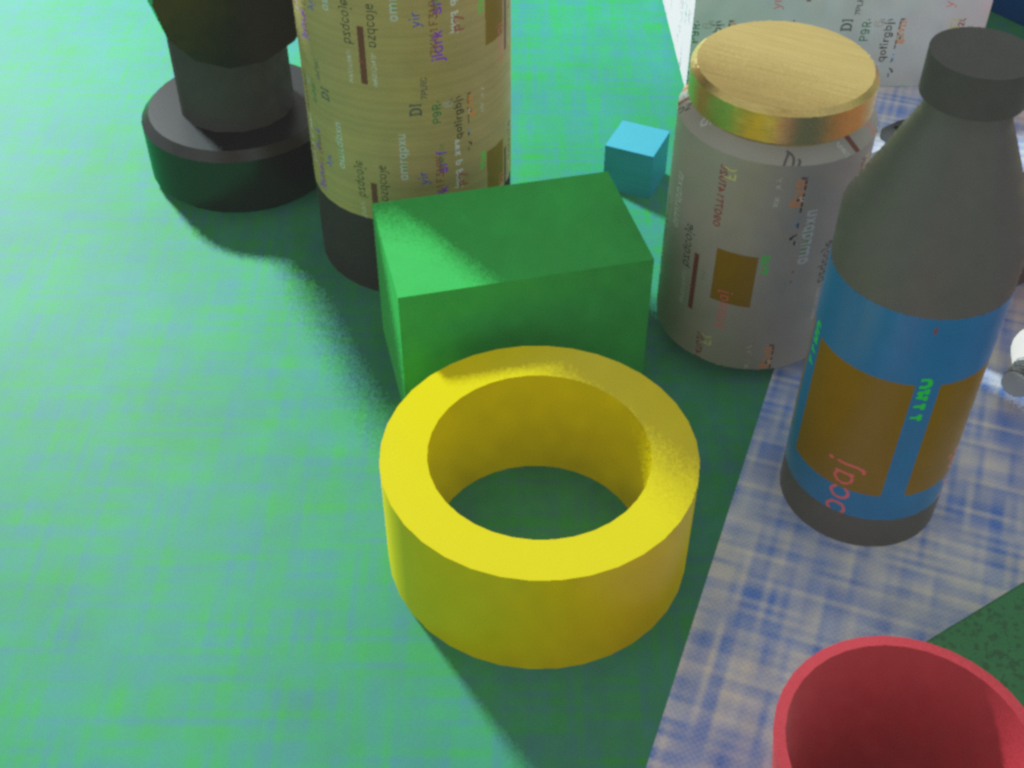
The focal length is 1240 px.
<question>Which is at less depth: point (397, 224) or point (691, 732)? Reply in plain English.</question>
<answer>Of point (397, 224) and point (691, 732), the shallower in depth is point (691, 732).</answer>
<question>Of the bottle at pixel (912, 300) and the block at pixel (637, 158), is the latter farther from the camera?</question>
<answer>Yes.</answer>
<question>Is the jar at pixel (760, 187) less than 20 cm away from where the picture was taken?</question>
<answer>No.</answer>
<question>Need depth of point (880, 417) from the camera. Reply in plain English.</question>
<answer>The estimated depth of point (880, 417) from the camera is 40.6 cm.</answer>
